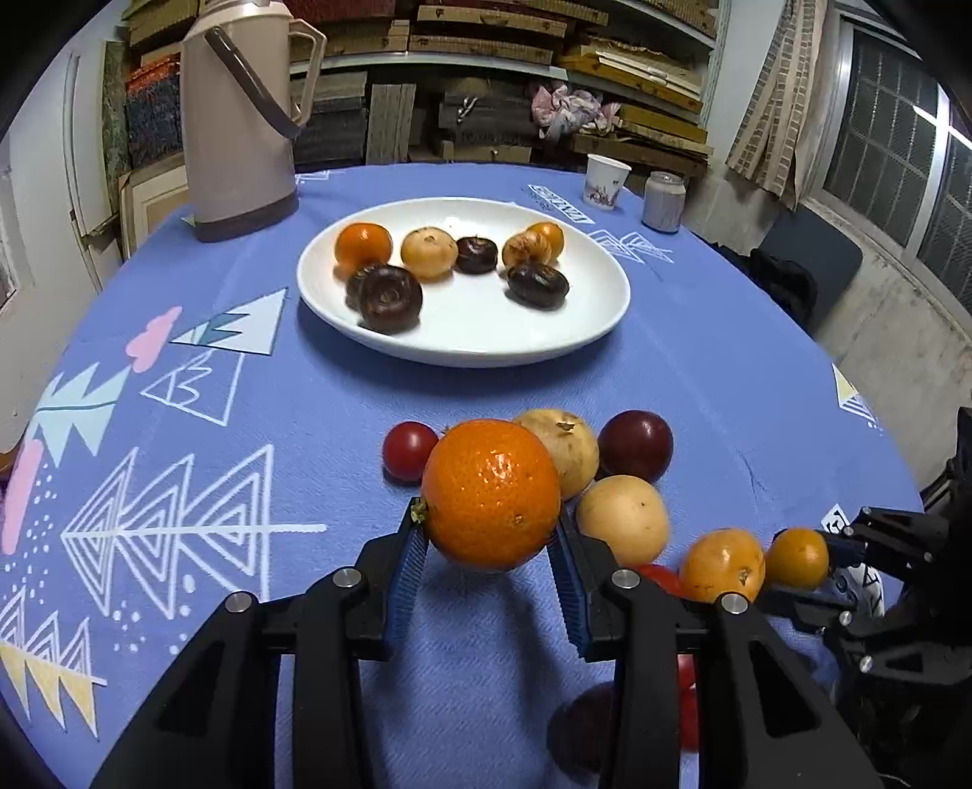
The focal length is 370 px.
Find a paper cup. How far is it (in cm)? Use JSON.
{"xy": [605, 181], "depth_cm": 48.3}
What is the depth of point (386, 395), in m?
0.210
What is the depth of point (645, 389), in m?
0.242
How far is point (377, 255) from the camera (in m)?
0.256
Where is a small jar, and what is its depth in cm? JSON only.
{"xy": [664, 202], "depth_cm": 45.5}
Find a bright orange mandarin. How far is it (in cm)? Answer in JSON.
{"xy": [491, 493], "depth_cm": 9.3}
